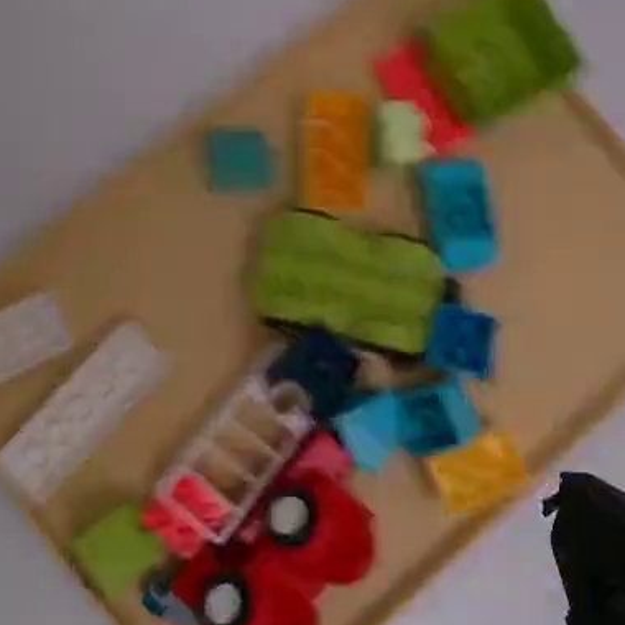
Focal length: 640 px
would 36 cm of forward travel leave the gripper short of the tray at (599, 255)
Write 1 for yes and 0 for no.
0
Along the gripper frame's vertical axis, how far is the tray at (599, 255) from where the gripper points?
7.9 cm down
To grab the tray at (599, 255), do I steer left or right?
right
